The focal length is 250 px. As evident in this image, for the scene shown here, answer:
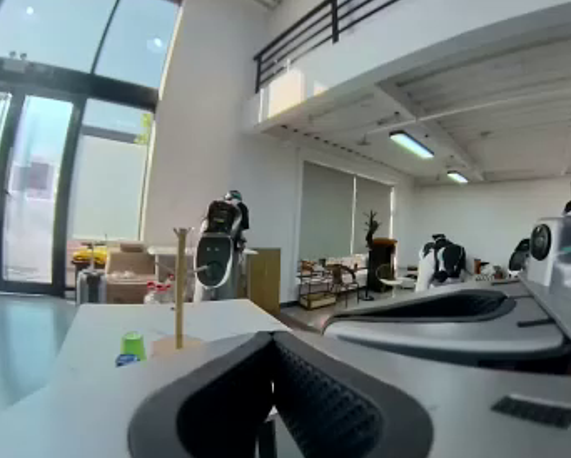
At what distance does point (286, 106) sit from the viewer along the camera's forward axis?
2.574m

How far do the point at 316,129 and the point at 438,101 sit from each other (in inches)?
73.61

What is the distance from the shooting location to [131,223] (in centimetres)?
285.2

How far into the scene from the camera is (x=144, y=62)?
267.1cm

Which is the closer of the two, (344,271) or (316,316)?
(316,316)

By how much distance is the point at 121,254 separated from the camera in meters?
2.292

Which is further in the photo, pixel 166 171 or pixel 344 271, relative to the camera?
pixel 344 271

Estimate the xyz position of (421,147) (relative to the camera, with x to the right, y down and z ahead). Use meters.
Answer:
(1.942, -1.114, 3.220)

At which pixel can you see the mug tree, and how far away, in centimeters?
(181, 293), 62.4 centimeters

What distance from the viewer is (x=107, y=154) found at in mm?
2606

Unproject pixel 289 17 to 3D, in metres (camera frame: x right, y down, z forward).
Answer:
(0.094, -3.144, 3.011)

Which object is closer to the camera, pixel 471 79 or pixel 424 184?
pixel 471 79

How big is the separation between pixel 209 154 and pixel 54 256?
91.24 inches

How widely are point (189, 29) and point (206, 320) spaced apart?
3.845 m

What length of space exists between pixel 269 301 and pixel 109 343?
10.957 ft

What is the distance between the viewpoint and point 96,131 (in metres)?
2.480

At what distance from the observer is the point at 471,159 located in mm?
4264

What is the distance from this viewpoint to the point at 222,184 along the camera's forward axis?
3.342 meters
